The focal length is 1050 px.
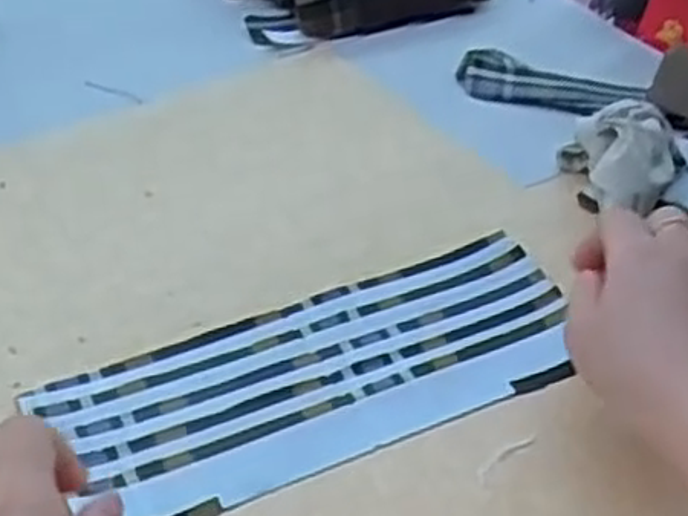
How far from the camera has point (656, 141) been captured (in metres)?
0.569

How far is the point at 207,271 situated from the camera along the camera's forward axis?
1.770 ft

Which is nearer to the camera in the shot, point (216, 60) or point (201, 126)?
point (201, 126)

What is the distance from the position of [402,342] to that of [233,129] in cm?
19.5

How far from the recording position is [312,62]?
0.709 m

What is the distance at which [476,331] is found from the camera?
0.513 metres

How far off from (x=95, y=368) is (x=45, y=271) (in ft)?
0.243

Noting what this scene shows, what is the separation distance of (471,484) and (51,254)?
24.8 centimetres

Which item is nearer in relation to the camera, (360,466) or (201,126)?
(360,466)

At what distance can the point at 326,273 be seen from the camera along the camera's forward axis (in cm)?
54.1

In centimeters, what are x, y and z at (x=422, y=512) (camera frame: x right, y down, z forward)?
(3.3, 10.6, 43.2)

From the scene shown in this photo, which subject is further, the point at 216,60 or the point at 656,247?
the point at 216,60

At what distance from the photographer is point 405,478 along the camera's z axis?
1.459 feet

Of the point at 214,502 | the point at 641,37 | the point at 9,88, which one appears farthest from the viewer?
the point at 641,37

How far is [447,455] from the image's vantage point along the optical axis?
456mm

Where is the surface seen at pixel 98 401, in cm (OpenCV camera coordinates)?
(-11.0, 6.5, 47.1)

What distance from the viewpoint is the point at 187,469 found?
17.39 inches

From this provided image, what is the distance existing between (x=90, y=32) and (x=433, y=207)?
28.7 cm

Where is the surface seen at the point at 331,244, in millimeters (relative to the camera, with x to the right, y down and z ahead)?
(-7, -7, 557)

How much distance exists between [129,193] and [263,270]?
0.100m

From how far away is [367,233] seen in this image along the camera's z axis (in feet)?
1.856

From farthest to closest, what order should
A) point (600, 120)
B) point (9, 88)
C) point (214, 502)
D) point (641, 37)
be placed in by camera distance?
1. point (641, 37)
2. point (9, 88)
3. point (600, 120)
4. point (214, 502)

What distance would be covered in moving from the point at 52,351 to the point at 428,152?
0.836 feet
